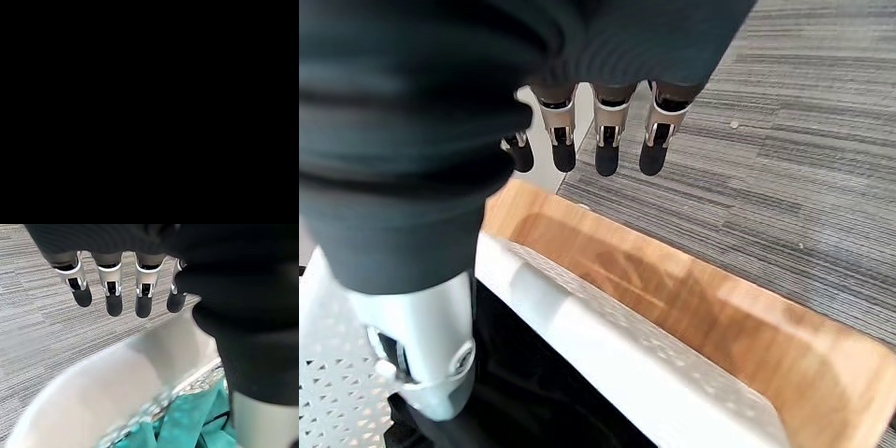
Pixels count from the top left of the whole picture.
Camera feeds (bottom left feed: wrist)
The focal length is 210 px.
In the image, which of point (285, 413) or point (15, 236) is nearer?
point (285, 413)

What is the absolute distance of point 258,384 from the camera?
0.225ft

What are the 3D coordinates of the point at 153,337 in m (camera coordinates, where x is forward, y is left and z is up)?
(0.132, -0.003, -0.001)

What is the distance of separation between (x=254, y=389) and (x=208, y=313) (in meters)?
0.028

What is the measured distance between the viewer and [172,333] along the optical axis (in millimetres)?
135

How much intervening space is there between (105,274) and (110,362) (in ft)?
0.222

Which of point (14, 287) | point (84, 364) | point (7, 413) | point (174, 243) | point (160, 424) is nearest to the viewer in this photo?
point (174, 243)

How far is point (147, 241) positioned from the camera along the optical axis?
7.8cm

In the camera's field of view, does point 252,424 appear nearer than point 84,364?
Yes

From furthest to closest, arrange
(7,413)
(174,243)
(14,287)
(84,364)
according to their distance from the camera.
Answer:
(14,287), (7,413), (84,364), (174,243)

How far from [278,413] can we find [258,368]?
1.7 cm

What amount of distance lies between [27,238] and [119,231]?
930 millimetres

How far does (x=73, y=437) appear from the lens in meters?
0.121

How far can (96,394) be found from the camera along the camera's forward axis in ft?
0.408

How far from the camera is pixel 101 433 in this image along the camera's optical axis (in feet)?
0.426

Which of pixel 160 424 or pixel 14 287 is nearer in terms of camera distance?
pixel 160 424

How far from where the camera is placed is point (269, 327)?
5.9 centimetres

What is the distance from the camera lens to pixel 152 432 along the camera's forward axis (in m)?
0.155

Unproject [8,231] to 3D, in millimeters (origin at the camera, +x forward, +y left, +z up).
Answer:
(790, 541, 401)

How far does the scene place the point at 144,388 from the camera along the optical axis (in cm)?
13.6

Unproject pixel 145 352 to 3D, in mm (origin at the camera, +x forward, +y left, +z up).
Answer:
(131, 2, -10)

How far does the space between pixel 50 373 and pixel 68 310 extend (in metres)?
0.231

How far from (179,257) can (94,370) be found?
0.080 meters
